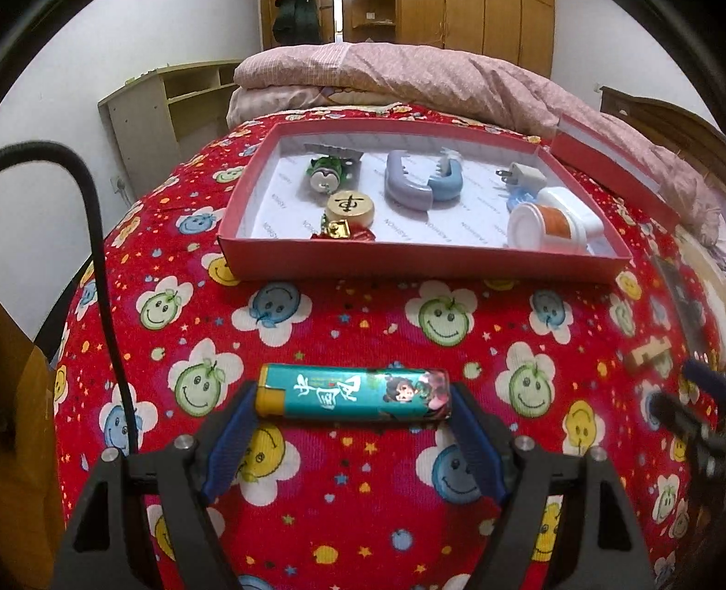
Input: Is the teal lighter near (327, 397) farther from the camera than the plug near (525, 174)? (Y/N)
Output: N.
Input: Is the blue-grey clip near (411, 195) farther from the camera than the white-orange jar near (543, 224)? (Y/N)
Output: Y.
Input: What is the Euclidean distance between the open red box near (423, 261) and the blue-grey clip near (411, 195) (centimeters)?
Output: About 6.6 cm.
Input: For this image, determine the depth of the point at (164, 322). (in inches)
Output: About 5.2 in.
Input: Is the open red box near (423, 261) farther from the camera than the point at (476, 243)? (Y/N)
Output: N.
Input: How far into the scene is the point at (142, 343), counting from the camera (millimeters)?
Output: About 120 mm.
